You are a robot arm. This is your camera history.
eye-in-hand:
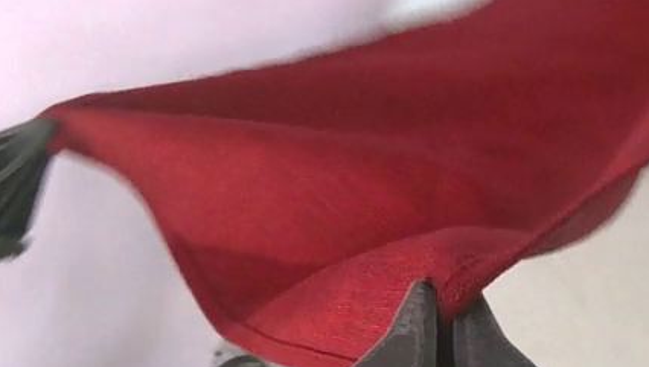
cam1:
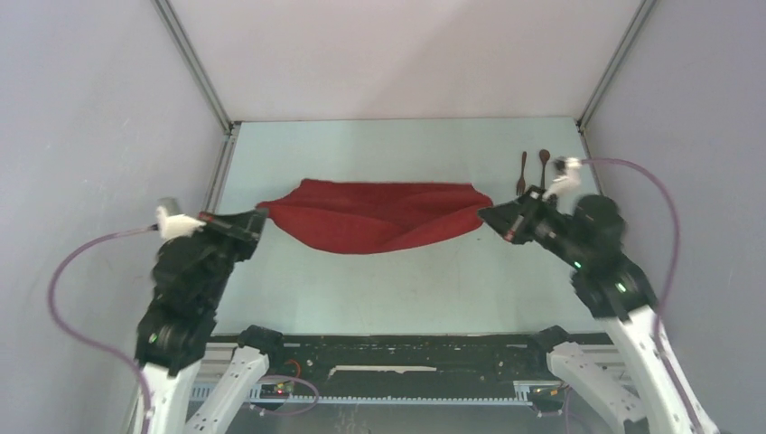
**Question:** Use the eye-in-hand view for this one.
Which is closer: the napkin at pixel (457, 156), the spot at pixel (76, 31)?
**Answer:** The napkin at pixel (457, 156)

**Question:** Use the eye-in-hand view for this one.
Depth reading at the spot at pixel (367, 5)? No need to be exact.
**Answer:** 39 inches

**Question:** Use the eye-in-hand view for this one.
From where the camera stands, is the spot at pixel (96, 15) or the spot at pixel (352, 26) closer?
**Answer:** The spot at pixel (96, 15)

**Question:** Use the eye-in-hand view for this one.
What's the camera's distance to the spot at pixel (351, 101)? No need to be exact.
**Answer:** 14 inches

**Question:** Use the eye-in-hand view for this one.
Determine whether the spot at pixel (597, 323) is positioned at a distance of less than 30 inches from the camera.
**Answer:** Yes

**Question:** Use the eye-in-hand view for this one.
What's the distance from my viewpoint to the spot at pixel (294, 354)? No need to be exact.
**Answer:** 8 inches

